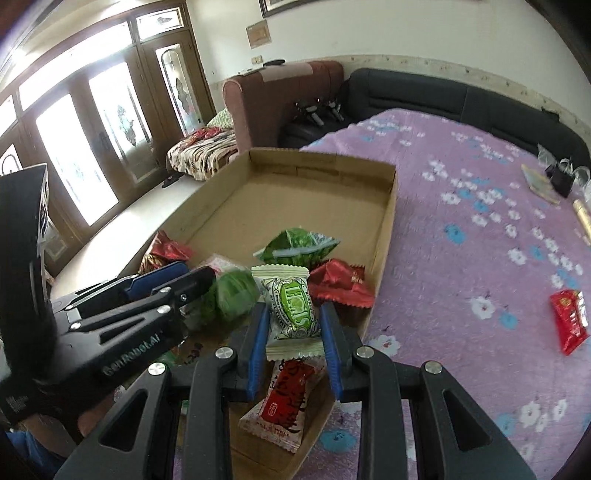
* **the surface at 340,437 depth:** 10 centimetres.
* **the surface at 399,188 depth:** 26 centimetres.
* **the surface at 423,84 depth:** 93 centimetres.
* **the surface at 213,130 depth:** 199 centimetres.
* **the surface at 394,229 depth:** 21 centimetres.
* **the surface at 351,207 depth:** 24 centimetres.
